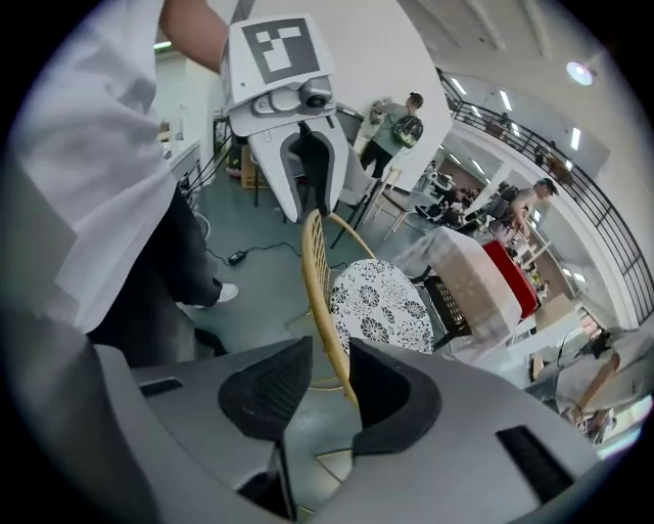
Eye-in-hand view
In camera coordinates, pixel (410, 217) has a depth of 247.5 cm.
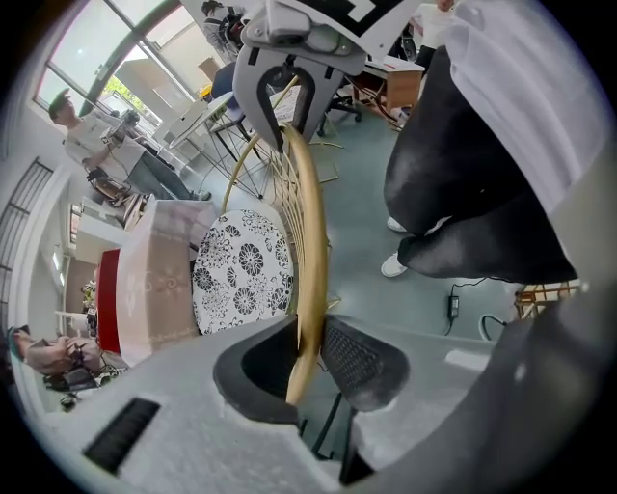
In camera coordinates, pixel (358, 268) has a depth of 78.3 cm.
